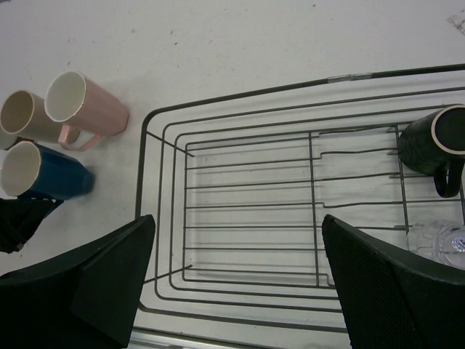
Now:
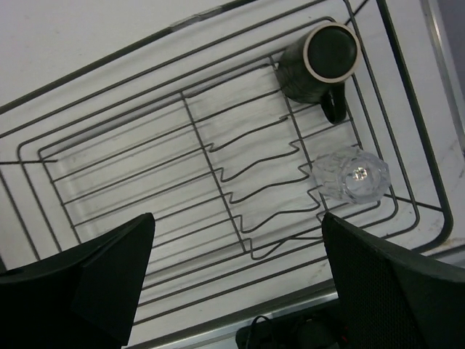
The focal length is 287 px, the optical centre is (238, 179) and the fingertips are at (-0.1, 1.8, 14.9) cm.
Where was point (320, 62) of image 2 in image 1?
[446, 135]
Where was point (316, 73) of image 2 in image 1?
[440, 142]
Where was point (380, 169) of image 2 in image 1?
out of view
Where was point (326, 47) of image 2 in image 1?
[455, 124]
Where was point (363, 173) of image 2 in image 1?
[464, 245]
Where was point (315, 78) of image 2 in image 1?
[438, 147]
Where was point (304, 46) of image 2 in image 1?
[434, 119]
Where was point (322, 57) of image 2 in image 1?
[449, 130]
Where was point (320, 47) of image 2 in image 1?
[449, 123]
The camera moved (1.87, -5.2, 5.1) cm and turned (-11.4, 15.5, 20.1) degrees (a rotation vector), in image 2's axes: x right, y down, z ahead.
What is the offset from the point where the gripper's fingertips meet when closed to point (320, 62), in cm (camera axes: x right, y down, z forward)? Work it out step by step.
Match in image 1: (446, 135)
Lens distortion: small
Corrected for the turn = (446, 135) rotated by (11.4, -15.5, -20.1) degrees = (322, 32)
Shift in y = 32 - 62 = -30 px
Pixels from centre = 32 - 179 = -147 px
Depth = (focal length * move down - pixels from centre * move ahead) / shift = (287 * (-5.2) - (-147) * 5.1) / (-30) = (-1492.4 - (-749.7)) / (-30) = -742.7 / (-30) = 24.8 cm
Right of the camera = (x - centre x) * depth / focal length = (320 - 238) * 24.8 / 287 = 7.1 cm
Down from the camera = (y - centre y) * depth / focal length = (62 - 179) * 24.8 / 287 = -10.1 cm
Offset = (right, down, depth) - fingertips = (7.1, -10.1, 24.8) - (-0.1, 1.8, 14.9) = (7.2, -11.9, 9.9) cm
If I closed now, would that point be between the fingertips? no
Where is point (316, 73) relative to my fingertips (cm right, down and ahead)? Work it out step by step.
Match in image 1: (440, 142)
Lens distortion: small
Corrected for the turn = (440, 142) rotated by (11.4, -15.5, -20.1) degrees = (319, 40)
Shift in y = 40 - 73 = -33 px
Pixels from centre = 40 - 179 = -139 px
Depth = (focal length * move down - pixels from centre * move ahead) / shift = (287 * (-5.2) - (-139) * 5.1) / (-33) = (-1492.4 - (-708.9)) / (-33) = -783.5 / (-33) = 23.7 cm
Right of the camera = (x - centre x) * depth / focal length = (316 - 238) * 23.7 / 287 = 6.4 cm
Down from the camera = (y - centre y) * depth / focal length = (73 - 179) * 23.7 / 287 = -8.8 cm
Offset = (right, down, depth) - fingertips = (6.4, -8.8, 23.7) - (-0.1, 1.8, 14.9) = (6.5, -10.6, 8.8) cm
If I closed now, would that point be between the fingertips? no
